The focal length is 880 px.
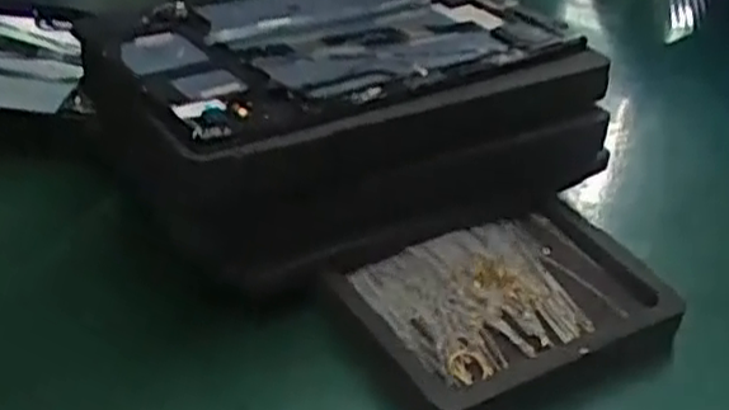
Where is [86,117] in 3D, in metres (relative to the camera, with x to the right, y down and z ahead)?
(-0.163, -0.052, 0.518)

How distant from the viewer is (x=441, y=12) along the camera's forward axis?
52.1 cm

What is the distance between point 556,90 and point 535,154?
0.035 metres

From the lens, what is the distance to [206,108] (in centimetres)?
38.7

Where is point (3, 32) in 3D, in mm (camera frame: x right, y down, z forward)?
(-250, -119, 610)

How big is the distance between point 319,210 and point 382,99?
6.0 centimetres

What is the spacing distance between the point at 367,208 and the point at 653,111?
0.915 ft

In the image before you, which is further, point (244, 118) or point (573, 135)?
point (573, 135)

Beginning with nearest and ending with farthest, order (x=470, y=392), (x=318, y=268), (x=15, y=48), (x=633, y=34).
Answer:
(x=470, y=392), (x=318, y=268), (x=15, y=48), (x=633, y=34)

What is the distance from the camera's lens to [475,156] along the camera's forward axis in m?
0.461

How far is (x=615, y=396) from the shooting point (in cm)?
40.4

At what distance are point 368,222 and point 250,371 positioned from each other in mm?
97

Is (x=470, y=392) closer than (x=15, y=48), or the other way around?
(x=470, y=392)

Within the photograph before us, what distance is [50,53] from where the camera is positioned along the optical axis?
59.0 cm

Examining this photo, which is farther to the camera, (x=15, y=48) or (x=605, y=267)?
(x=15, y=48)

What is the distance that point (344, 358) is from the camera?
39.7 centimetres

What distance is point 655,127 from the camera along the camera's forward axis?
606 millimetres

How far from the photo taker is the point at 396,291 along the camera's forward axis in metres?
0.437

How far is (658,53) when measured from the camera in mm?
858

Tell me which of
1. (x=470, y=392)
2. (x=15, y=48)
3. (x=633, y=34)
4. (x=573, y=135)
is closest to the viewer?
(x=470, y=392)

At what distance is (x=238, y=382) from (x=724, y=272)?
28.9 cm

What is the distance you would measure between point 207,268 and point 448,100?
0.460 feet

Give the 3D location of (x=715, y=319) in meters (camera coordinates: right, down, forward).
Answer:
(0.185, 0.060, 0.468)
